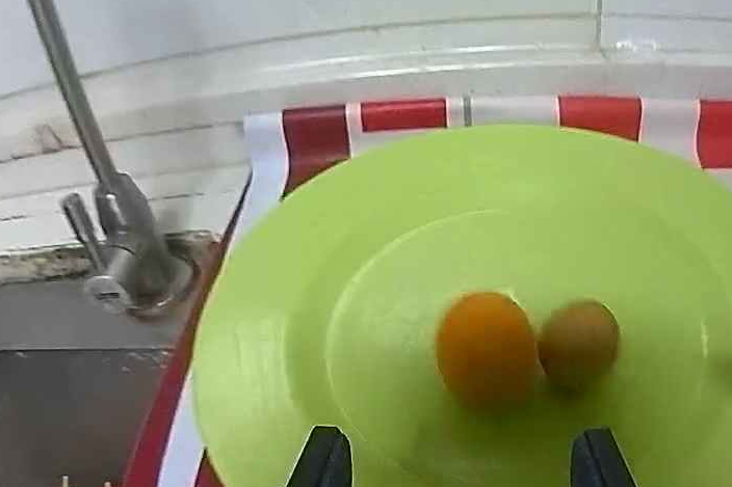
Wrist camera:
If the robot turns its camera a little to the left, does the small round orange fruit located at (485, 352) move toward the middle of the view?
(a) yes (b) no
(b)
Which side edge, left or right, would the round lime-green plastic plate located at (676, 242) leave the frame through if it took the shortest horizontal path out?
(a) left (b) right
(b)
